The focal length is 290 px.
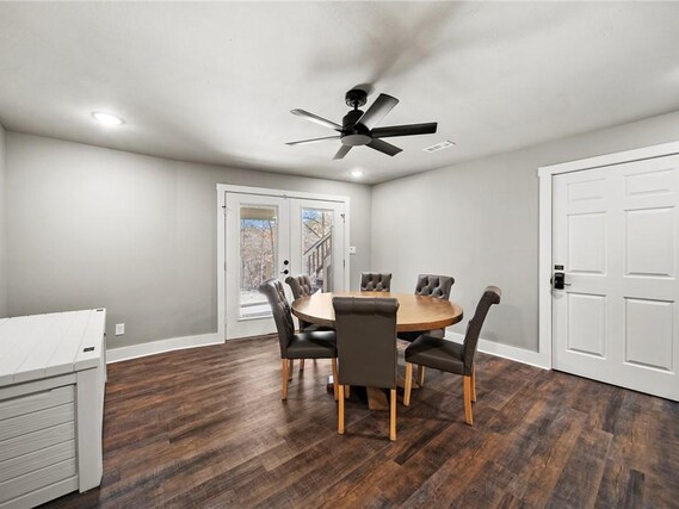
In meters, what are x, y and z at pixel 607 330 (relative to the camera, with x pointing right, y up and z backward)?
(2.53, -0.72, -2.83)

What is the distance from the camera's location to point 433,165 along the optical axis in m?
4.00

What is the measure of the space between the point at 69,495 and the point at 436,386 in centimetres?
260

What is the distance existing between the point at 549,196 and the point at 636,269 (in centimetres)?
98

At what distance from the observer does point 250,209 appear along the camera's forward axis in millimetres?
4042

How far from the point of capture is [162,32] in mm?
1467

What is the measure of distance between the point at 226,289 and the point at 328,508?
298 centimetres

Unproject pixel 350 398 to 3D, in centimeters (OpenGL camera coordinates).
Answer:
(8, -124, -246)

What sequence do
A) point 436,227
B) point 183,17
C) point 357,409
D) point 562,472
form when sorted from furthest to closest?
point 436,227
point 357,409
point 562,472
point 183,17

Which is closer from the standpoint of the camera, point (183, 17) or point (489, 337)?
point (183, 17)

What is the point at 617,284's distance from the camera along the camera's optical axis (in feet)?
9.12

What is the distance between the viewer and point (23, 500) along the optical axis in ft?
4.22

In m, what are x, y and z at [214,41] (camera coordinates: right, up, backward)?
(-0.69, 1.17, -1.54)

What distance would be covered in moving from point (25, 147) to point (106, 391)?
247cm

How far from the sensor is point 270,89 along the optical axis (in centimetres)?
203

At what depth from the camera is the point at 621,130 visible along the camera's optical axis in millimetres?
2759

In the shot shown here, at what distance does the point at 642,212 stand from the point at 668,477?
206 cm

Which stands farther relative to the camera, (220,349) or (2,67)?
(220,349)

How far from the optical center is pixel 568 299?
3.07 metres

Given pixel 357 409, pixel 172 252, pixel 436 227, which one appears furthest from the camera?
pixel 436 227

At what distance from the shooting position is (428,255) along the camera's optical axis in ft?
14.2

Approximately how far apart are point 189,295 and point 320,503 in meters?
2.98

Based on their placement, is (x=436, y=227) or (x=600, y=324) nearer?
(x=600, y=324)
